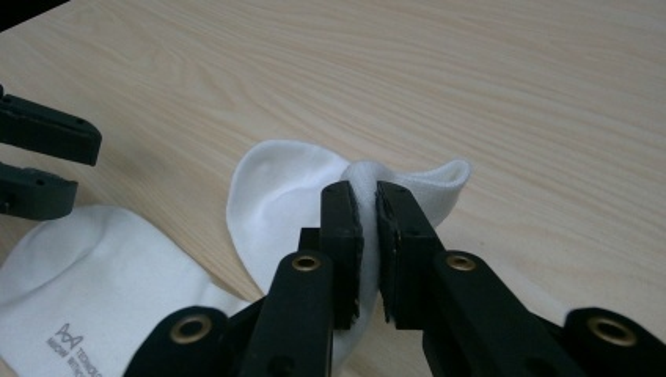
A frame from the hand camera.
[INFO] farther item, the spot at pixel (124, 222) vs the spot at pixel (410, 121): The spot at pixel (410, 121).
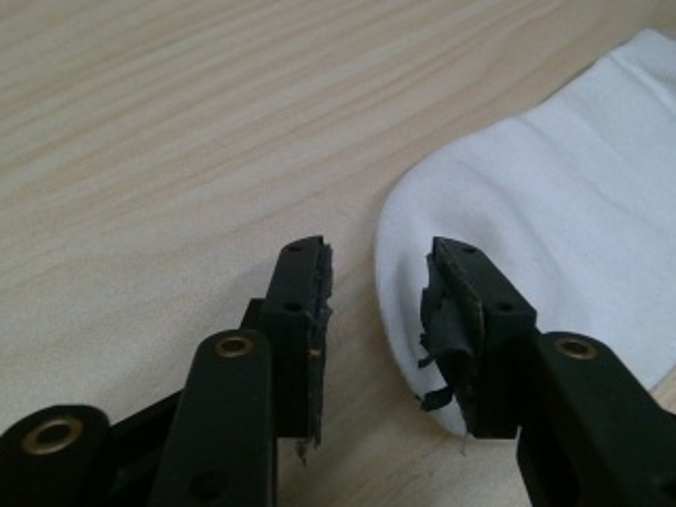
[INFO] farther item, the spot at pixel (22, 381) vs the spot at pixel (660, 224): The spot at pixel (660, 224).
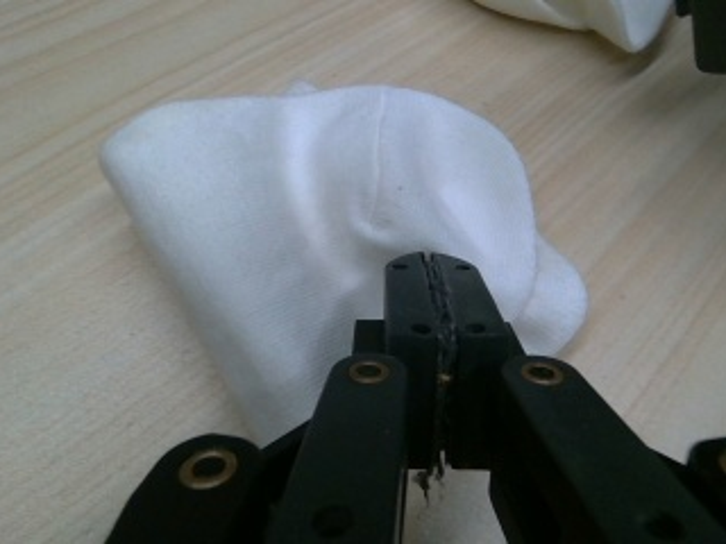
[INFO] farther item, the spot at pixel (693, 286) vs the spot at pixel (484, 100): The spot at pixel (484, 100).
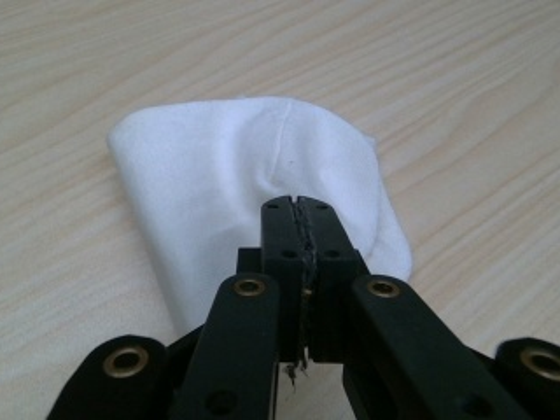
[INFO] farther item, the spot at pixel (245, 161) vs the spot at pixel (256, 28): The spot at pixel (256, 28).
